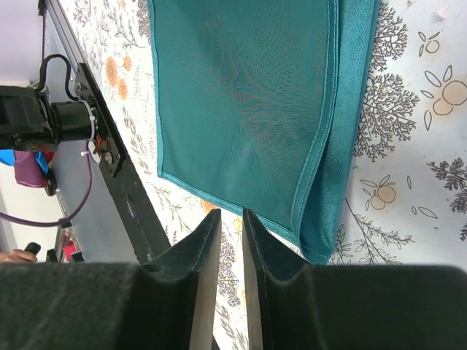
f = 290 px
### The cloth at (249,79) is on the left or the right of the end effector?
right

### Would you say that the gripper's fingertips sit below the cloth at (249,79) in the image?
yes

